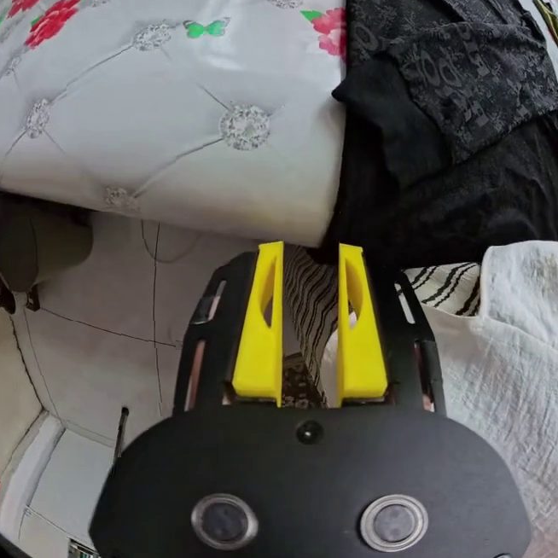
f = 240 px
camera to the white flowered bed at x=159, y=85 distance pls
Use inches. Maybe 5.0in.
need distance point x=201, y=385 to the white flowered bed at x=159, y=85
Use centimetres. Best guess: 19.0cm.
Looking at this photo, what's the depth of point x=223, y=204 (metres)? I'd say 0.173m.
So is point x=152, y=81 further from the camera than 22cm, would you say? No
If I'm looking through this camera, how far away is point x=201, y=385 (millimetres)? Estimated at 68mm.
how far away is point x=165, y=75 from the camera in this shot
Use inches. Roughly 5.0in from the viewpoint.
